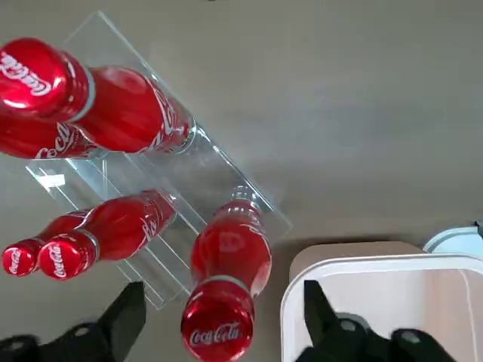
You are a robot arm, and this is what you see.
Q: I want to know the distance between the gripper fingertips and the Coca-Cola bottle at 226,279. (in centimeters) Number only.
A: 3.4
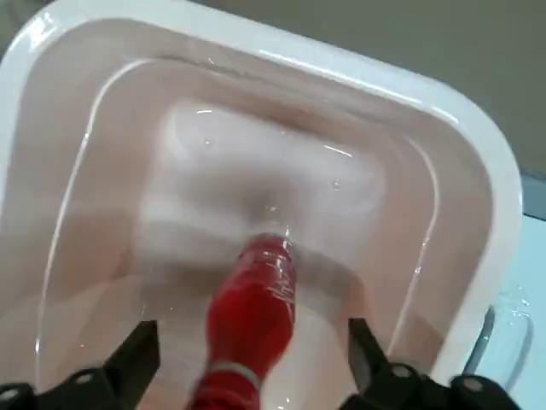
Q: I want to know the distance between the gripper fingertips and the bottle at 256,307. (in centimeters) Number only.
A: 1.7
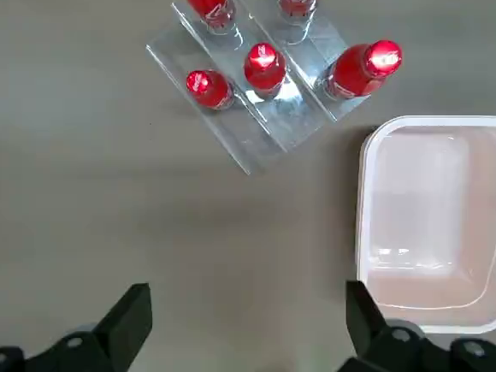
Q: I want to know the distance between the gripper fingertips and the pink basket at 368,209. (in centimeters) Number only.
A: 36.0
